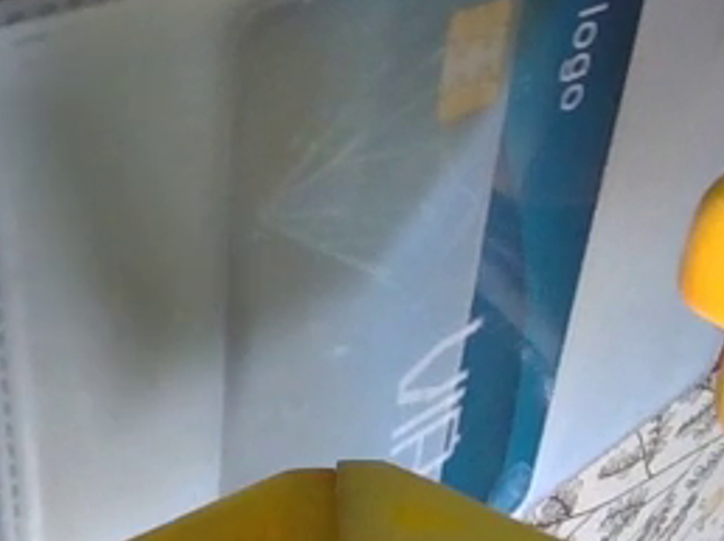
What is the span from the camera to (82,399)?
85 millimetres

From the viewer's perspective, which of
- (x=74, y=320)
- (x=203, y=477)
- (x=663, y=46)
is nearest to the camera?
(x=74, y=320)

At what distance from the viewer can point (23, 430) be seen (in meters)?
0.082

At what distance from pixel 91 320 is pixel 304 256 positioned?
0.070ft

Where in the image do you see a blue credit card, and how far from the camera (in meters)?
(548, 152), 0.117 meters

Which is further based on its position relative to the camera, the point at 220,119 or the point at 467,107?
the point at 467,107

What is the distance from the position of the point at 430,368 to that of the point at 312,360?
0.021 meters

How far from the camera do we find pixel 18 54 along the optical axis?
0.066 m

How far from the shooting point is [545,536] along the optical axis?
0.080 m

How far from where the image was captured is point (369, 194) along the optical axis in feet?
0.324

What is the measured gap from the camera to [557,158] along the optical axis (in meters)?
0.118

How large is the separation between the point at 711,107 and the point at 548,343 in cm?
3.7

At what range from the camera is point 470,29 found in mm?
97

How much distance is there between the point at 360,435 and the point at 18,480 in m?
0.041

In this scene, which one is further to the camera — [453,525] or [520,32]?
[520,32]

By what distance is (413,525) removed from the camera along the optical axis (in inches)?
3.25

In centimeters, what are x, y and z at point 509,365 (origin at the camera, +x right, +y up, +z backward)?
(1.7, -1.1, -13.4)

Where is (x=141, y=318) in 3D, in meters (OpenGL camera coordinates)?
(-0.017, -0.004, -0.085)
